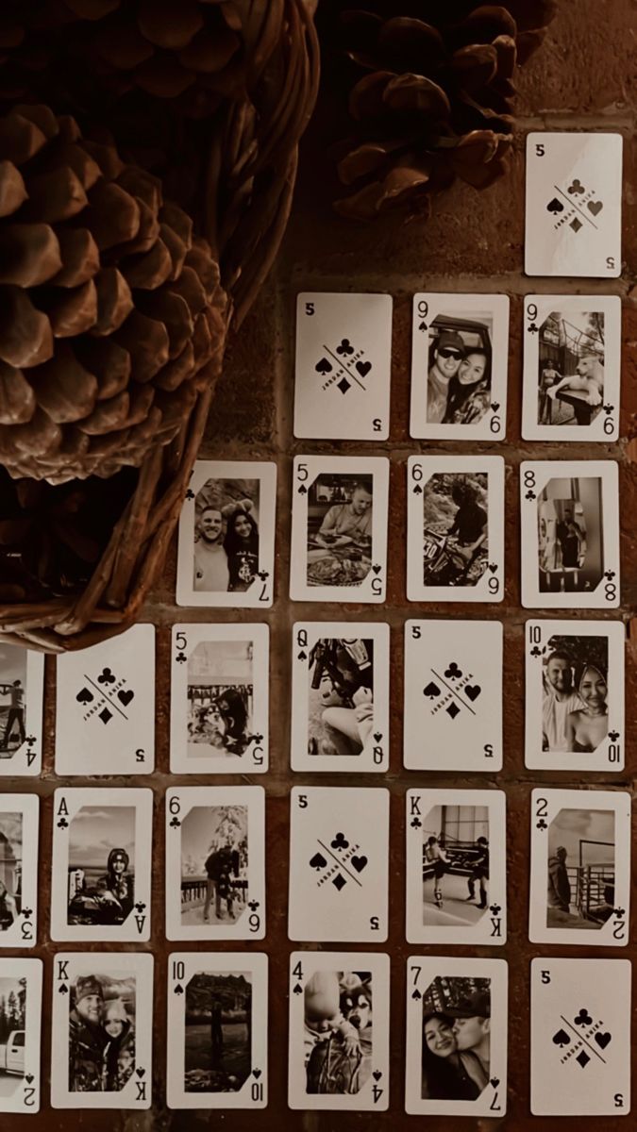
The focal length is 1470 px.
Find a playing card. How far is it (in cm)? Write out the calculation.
Location: (339, 1030)
Endpoints: (338, 951), (339, 1108)
Apparent span = √((339 - 338)² + (1108 - 951)²) = 157 px
Actual span ≈ 8.8 cm
Depth = focal length × actual span / apparent span = 1470 × 8.8 / 157 = 82.4 cm
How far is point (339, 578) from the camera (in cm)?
82.9
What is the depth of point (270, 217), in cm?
68.0
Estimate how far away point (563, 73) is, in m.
0.829
